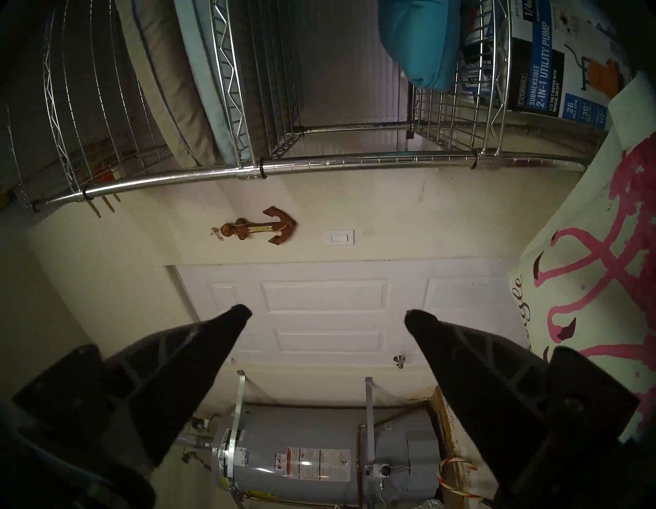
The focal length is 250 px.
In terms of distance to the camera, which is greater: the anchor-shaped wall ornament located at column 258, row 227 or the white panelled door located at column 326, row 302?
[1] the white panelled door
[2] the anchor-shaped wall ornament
1
